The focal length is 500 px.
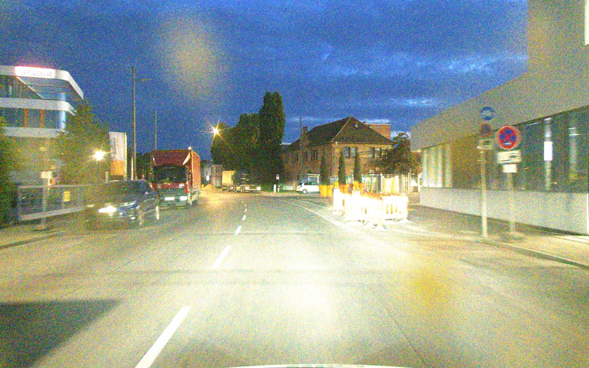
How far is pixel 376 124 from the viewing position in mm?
79766

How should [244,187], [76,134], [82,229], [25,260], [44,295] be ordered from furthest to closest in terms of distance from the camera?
[244,187] → [76,134] → [82,229] → [25,260] → [44,295]

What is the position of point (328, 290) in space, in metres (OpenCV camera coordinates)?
(0.43, 1.52, 7.21)

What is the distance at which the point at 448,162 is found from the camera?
86.7 ft

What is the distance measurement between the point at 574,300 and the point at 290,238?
806 cm

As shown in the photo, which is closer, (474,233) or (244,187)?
(474,233)

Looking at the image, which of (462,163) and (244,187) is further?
(244,187)

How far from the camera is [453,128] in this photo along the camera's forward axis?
997 inches

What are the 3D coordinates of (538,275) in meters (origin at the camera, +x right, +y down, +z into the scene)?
(4.08, 1.53, 8.44)

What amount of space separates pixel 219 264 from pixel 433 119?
22.3 metres

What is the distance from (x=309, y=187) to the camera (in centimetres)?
6486

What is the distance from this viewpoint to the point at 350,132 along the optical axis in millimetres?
72392

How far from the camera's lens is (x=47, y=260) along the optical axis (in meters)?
10.6

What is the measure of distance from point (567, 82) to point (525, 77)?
9.09 feet

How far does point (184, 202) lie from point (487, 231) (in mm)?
20088

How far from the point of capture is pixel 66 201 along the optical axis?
77.7ft

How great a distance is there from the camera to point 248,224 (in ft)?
59.5

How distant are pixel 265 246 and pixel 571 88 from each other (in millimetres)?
10084

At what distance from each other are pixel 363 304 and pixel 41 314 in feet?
13.0

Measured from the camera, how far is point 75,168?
44680mm

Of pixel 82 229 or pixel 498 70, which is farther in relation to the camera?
pixel 82 229

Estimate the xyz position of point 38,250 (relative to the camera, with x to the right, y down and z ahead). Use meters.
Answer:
(-6.80, 1.73, 12.91)

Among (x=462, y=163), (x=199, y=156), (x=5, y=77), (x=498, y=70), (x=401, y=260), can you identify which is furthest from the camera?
(x=5, y=77)
